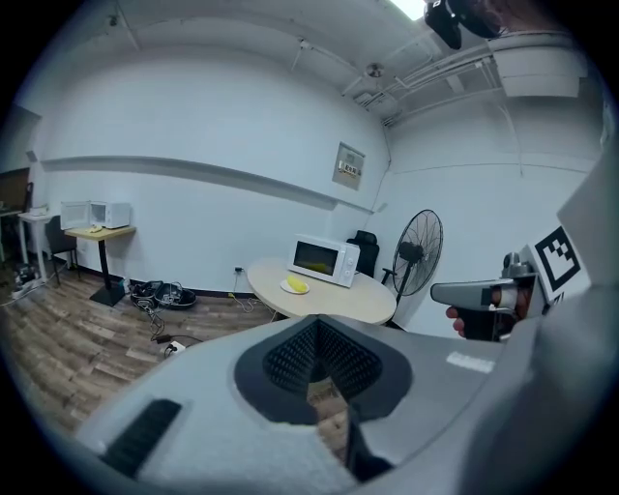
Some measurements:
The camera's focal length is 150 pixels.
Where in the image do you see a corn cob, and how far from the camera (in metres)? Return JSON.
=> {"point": [297, 284], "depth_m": 0.71}
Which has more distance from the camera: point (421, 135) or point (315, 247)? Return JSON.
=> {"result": "point (421, 135)"}
